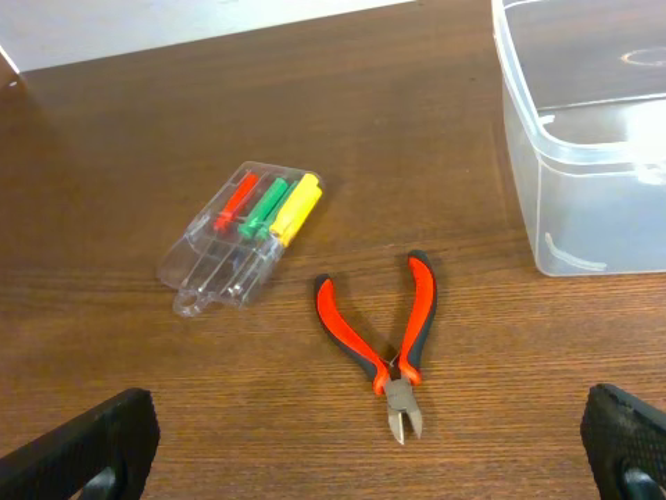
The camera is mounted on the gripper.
**Which way does the container at (659, 89) travel if it's shoved outward, away from the photo's middle, right or left? Answer in JSON.**
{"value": "right"}

**Mirror this picture across its vertical midline: is the container at (659, 89) now right or left of centre? Answer in JSON.**
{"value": "left"}

